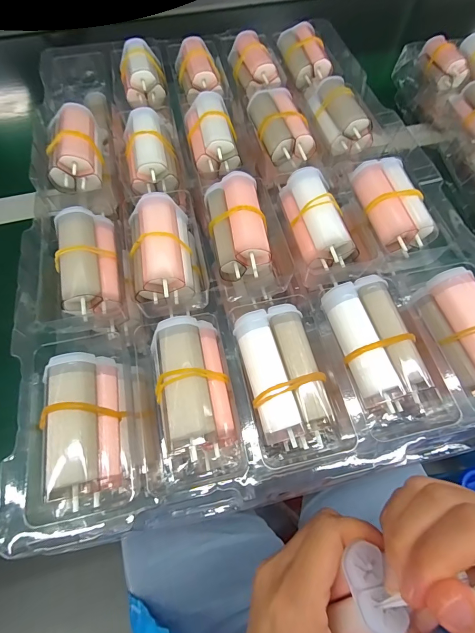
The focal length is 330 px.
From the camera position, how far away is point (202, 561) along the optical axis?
13.40 inches

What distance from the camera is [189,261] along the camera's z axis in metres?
0.209

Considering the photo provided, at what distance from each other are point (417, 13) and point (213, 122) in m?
1.304

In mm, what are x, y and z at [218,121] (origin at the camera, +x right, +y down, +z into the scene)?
(-14, -146, 246)

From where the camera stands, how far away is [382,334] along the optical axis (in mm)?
167

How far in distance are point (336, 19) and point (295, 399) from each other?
139.9cm

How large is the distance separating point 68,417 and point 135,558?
29.7 centimetres

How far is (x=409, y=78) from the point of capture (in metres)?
0.393

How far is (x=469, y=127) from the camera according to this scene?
0.329 meters

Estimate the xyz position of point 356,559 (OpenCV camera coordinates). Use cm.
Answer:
(5.8, 11.9, 16.0)

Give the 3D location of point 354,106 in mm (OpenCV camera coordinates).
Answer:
(90, -163, 253)

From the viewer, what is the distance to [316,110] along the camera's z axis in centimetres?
27.4

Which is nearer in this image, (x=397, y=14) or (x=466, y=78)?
(x=466, y=78)

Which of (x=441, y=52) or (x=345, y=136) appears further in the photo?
(x=441, y=52)

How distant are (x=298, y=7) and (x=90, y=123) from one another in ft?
4.006

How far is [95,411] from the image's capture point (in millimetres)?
158

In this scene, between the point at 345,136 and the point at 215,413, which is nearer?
the point at 215,413

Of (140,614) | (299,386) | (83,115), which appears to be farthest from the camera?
(140,614)

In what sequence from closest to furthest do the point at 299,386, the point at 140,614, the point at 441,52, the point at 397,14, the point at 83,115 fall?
the point at 299,386 < the point at 83,115 < the point at 140,614 < the point at 441,52 < the point at 397,14

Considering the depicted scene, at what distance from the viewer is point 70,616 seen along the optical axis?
27.85 inches

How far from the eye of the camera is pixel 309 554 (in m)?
0.161

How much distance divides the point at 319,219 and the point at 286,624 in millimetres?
210

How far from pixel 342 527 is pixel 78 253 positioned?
0.690 feet
